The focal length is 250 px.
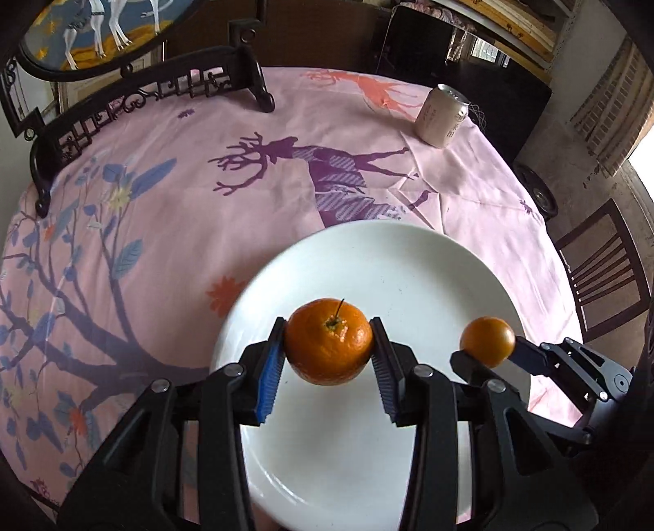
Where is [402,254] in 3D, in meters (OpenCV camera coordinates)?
(0.062, -0.004, 0.200)

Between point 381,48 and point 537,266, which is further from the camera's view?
point 381,48

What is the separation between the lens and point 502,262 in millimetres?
244

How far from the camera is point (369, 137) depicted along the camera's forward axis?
0.996 feet

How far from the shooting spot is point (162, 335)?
0.154m

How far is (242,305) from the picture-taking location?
14.6cm

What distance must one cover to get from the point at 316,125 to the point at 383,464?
37.0 cm

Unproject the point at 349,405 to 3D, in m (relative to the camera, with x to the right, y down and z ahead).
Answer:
(0.016, 0.103, 0.154)

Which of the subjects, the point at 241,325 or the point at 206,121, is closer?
the point at 241,325

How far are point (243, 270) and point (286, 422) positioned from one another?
0.118 meters

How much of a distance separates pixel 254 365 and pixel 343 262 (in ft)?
0.383

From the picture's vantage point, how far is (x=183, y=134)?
257 millimetres

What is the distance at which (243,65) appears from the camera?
0.886 ft

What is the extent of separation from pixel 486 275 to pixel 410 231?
83mm

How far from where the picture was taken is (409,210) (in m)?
0.245

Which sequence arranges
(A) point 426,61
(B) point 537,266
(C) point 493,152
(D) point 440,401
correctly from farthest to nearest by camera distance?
(A) point 426,61 → (C) point 493,152 → (B) point 537,266 → (D) point 440,401

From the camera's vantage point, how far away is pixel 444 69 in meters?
1.611

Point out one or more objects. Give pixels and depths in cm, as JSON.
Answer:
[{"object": "plate", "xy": [409, 261], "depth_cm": 20.2}]
